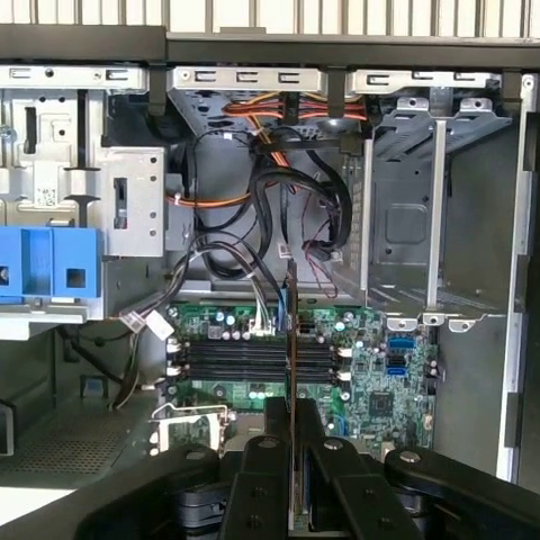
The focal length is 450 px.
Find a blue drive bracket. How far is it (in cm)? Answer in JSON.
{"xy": [8, 264], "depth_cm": 24.2}
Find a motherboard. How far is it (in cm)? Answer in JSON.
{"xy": [371, 377], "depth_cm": 39.9}
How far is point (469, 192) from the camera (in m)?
0.340
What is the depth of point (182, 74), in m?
0.232
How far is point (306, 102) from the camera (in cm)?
24.5
